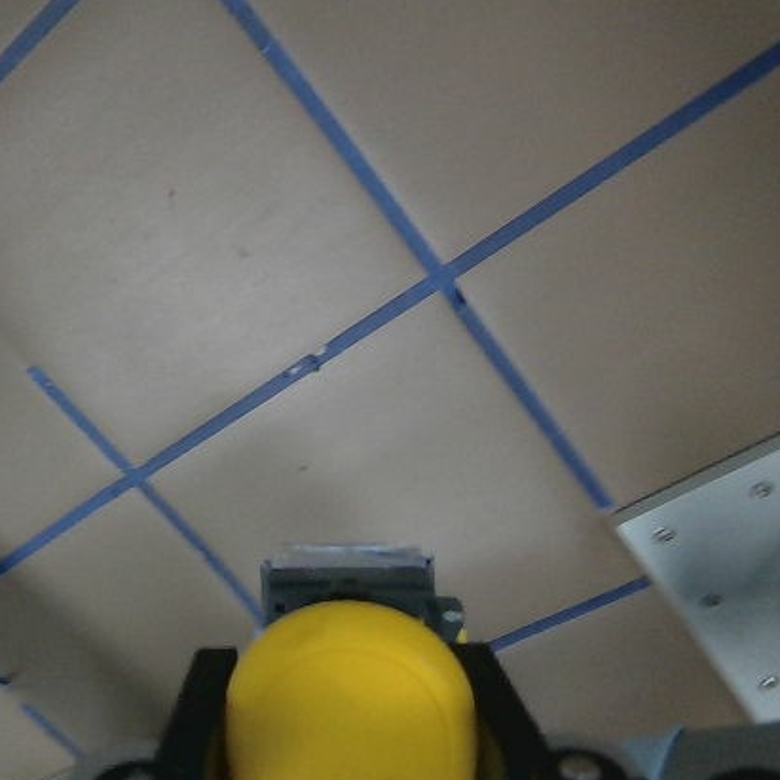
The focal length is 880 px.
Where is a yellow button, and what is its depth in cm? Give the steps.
Position in the image: (352, 718)
Endpoints: (228, 719), (473, 719)
Apparent size = 473 − 228 = 245 px
Physical size ≈ 3.8 cm
Depth = focal length × physical size ÷ apparent size = 880 × 3.8 ÷ 245 = 13.6 cm
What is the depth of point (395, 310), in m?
0.515
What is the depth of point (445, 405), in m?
0.540
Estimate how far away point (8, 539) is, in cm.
65.5
